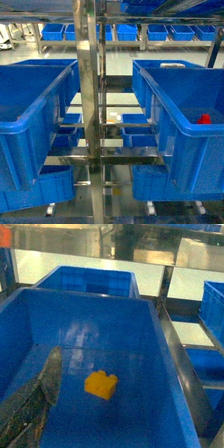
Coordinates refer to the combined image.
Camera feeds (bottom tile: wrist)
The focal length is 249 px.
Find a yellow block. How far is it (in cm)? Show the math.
Location: (101, 384)
Edges: (86, 378), (115, 389)
Size in pixels = sqrt((115 - 86)^2 + (389 - 378)^2) = 31 px
Physical size ≈ 7.2 cm
Depth = focal length * physical size / size in pixels = 249 * 7.2 / 31 = 57.8 cm
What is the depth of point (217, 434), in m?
0.430
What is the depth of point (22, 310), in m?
0.629
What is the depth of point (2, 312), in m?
0.516
